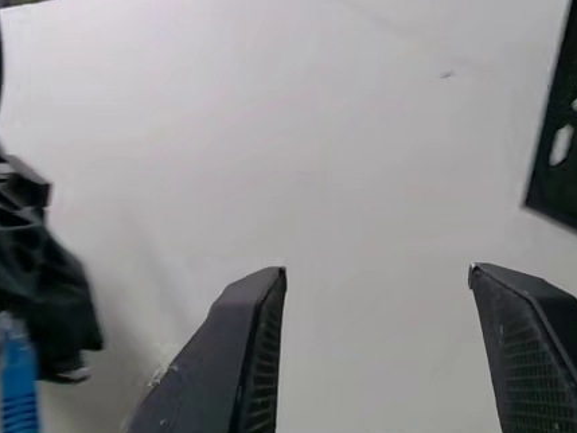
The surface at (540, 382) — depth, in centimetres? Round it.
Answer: 7 cm.
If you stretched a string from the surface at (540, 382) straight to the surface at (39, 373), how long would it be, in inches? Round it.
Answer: 5 in.
